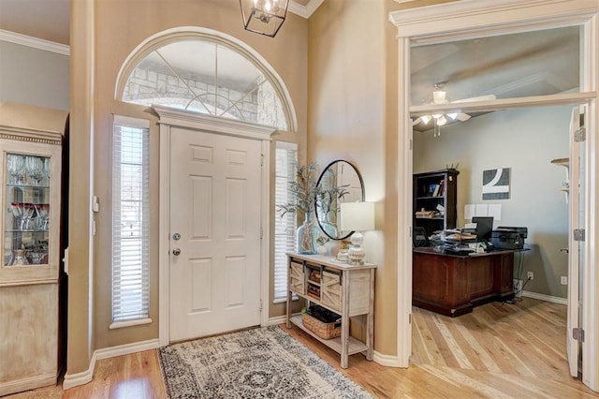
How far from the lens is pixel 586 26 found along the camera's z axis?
7.57 feet

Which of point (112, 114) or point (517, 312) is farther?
point (517, 312)

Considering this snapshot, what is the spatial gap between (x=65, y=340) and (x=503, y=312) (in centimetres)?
496

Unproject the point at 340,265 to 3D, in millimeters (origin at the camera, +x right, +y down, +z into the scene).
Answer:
(351, 568, 2590)

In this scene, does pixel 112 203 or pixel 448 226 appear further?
pixel 448 226

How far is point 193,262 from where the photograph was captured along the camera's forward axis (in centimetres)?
305

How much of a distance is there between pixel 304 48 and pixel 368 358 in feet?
11.6

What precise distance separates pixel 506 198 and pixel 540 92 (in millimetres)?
3198

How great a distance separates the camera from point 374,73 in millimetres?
2770

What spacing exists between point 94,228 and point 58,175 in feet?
1.59

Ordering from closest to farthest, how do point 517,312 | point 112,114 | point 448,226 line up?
point 112,114, point 517,312, point 448,226

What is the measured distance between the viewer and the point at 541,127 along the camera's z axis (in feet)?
15.5

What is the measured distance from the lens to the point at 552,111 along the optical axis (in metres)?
4.61

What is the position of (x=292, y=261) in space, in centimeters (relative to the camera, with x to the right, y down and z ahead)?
(-8, 70, 336)

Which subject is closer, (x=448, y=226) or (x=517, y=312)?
(x=517, y=312)

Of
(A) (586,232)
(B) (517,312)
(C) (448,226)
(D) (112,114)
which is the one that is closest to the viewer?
(A) (586,232)

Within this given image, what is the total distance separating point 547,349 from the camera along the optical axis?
2.91 metres

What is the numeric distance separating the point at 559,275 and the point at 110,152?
20.0 ft

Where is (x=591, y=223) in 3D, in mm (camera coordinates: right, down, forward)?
(2193, 180, 2262)

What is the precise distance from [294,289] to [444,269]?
2.09 meters

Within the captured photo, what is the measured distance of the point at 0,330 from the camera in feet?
7.09

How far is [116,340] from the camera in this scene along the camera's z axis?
2695 millimetres

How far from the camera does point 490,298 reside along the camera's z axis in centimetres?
448
